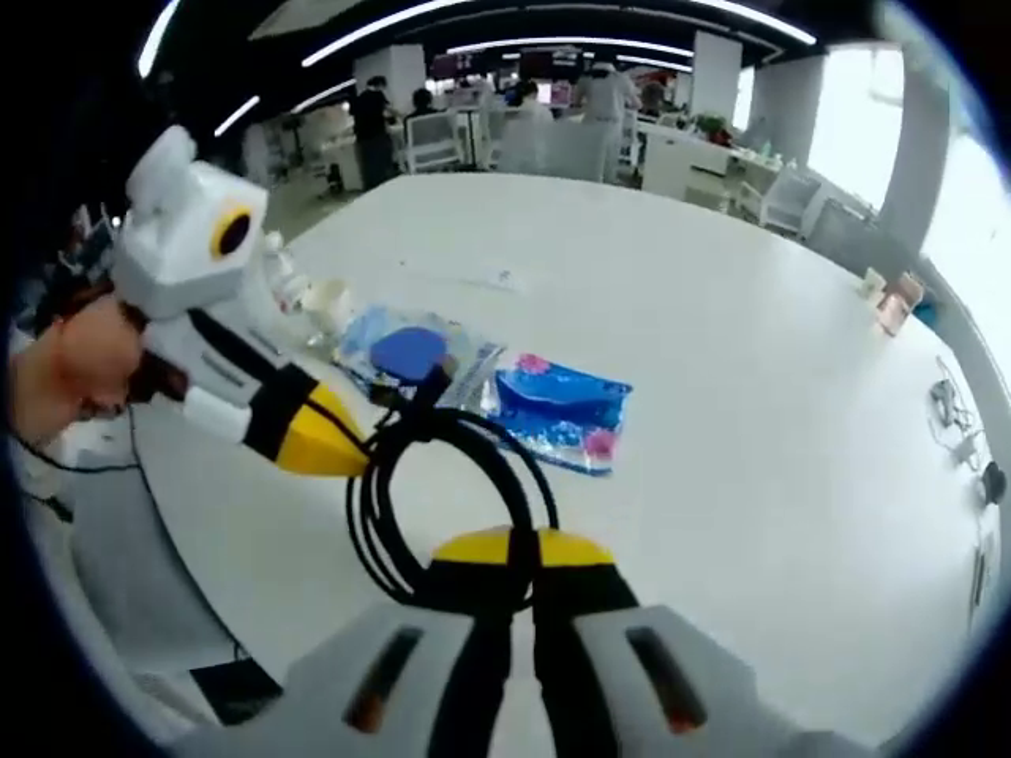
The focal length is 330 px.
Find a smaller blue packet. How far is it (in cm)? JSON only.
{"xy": [563, 411], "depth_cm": 31.1}
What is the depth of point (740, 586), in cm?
20.2
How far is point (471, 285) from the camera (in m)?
0.483
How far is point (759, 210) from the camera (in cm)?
163.1
